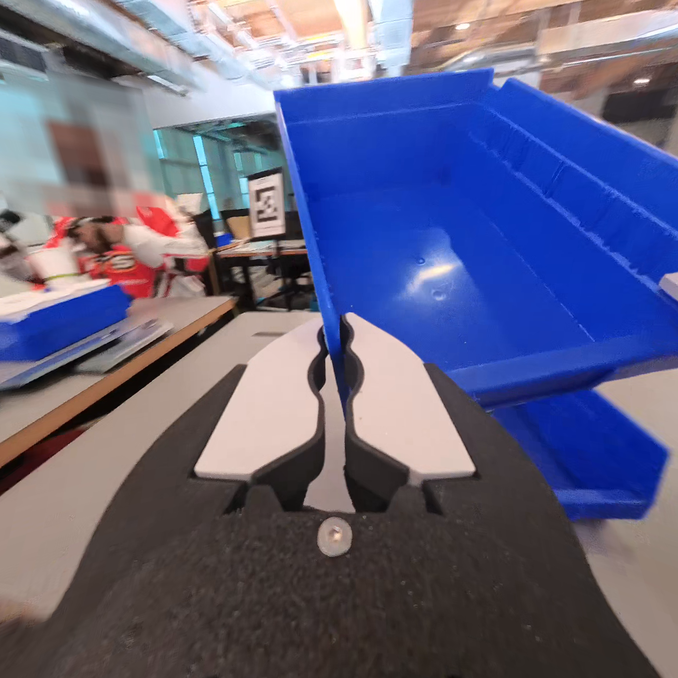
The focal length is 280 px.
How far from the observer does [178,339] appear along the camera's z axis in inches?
28.31

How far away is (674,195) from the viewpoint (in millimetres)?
157

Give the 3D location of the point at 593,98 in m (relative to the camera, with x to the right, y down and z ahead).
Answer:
(4.201, -3.973, 4.703)

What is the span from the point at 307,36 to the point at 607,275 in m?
5.646

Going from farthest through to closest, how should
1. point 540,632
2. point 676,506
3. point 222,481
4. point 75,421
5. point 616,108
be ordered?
1. point 616,108
2. point 75,421
3. point 676,506
4. point 222,481
5. point 540,632

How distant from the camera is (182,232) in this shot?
3.383ft

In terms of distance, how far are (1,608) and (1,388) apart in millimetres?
405

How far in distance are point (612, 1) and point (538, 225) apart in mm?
6276

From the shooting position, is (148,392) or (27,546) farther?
(148,392)

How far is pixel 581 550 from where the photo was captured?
0.051 meters

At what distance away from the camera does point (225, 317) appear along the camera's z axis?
1.018 meters

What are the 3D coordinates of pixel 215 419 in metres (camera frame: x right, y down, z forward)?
(-0.033, 0.021, 0.075)

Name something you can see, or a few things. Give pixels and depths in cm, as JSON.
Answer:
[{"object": "low blue box", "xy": [62, 322], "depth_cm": 65.6}, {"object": "blue bin", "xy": [458, 238], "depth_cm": 27.8}, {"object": "black square marker", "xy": [266, 205], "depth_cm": 137.7}, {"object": "grey tabletop", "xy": [73, 513], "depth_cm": 34.6}]

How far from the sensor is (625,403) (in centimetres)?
45.2

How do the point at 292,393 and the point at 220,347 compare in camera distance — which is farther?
the point at 220,347

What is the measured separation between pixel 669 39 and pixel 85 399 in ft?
22.777

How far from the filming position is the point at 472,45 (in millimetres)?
4195

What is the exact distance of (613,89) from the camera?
457.7 centimetres
